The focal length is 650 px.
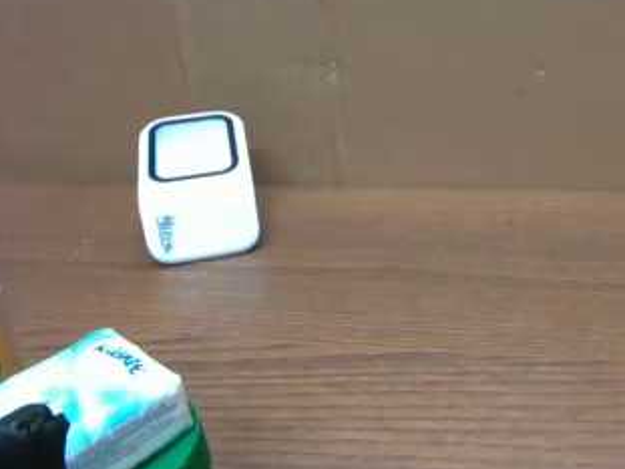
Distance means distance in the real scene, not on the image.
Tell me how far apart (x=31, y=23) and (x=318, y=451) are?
1.809ft

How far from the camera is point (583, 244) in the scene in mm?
501

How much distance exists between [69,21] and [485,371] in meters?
0.54

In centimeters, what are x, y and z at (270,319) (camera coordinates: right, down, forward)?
(-2.7, 5.9, 46.9)

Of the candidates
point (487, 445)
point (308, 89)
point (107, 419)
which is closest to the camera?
point (107, 419)

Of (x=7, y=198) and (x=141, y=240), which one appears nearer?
(x=141, y=240)

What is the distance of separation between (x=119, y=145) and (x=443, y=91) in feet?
1.16

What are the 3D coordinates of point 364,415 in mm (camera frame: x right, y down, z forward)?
(30, 101, 369)

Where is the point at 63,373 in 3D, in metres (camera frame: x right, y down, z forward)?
(-0.089, 0.050, 0.254)

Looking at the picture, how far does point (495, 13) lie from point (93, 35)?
0.40 m

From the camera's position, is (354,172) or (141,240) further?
(354,172)

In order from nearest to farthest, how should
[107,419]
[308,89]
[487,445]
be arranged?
1. [107,419]
2. [487,445]
3. [308,89]

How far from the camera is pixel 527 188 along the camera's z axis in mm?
606

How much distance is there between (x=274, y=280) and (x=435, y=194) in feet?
0.65

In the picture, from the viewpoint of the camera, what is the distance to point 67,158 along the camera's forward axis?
756mm

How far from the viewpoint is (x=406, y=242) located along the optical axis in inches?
21.29

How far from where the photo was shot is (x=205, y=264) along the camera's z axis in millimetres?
550

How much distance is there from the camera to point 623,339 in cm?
39.4

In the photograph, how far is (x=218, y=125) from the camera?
59.3cm

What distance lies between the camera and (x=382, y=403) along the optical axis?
1.230 feet

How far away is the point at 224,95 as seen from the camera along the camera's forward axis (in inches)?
26.07

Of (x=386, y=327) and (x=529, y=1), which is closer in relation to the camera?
(x=386, y=327)

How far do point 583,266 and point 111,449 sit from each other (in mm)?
367
